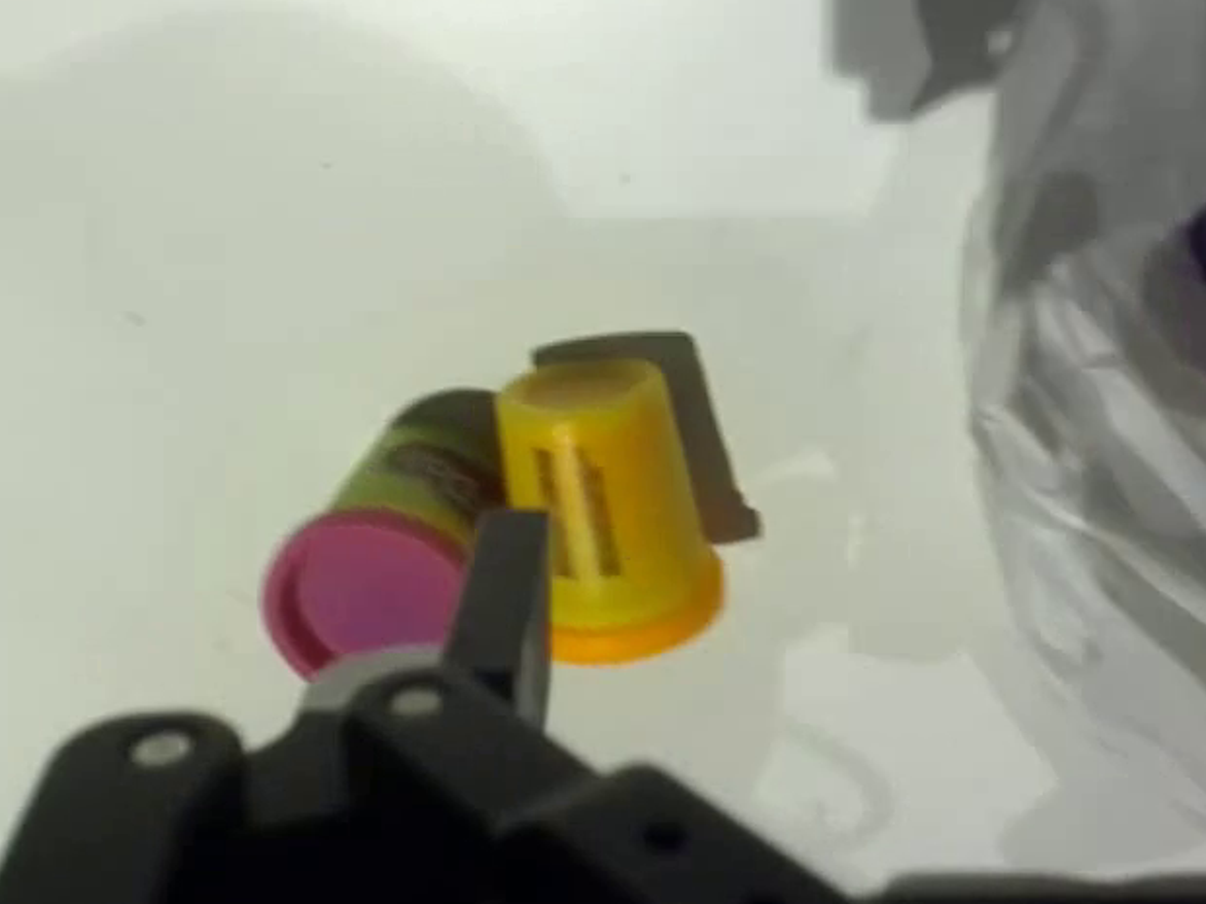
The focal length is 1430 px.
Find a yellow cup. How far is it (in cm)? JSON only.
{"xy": [588, 428], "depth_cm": 30.0}
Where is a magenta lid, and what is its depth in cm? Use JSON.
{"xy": [362, 584], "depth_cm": 30.6}
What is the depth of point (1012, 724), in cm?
37.5
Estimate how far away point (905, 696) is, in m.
0.374
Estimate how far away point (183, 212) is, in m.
0.328
